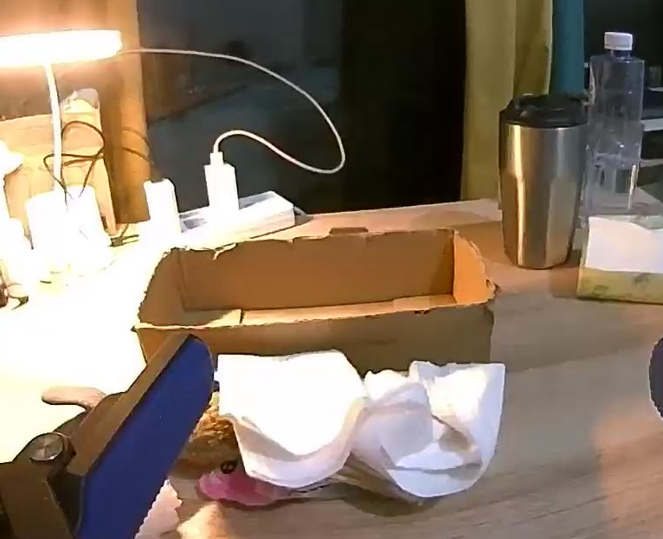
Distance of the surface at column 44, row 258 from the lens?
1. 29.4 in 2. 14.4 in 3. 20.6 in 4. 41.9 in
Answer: 3. 20.6 in
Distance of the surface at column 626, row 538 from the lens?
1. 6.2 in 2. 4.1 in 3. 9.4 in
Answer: 3. 9.4 in
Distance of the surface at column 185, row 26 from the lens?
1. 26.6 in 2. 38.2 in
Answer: 2. 38.2 in
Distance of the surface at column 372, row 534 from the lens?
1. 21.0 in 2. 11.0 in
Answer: 2. 11.0 in
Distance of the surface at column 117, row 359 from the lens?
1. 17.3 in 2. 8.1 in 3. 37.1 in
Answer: 1. 17.3 in
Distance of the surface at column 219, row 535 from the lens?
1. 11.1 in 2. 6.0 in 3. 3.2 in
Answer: 1. 11.1 in
